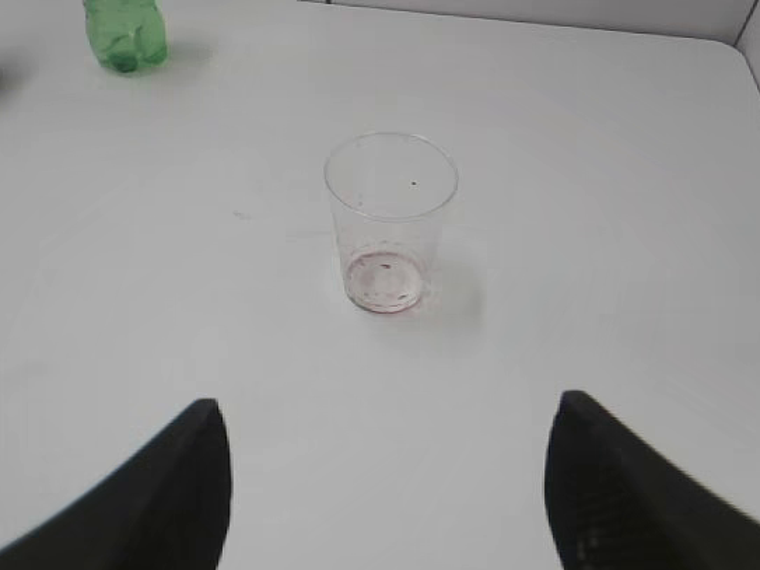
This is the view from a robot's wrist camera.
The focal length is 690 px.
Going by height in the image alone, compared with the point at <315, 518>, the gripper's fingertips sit higher.
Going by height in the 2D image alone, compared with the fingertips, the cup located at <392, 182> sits higher.
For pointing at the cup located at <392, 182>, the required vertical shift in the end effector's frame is down.
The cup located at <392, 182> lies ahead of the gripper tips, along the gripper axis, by 315 millimetres.
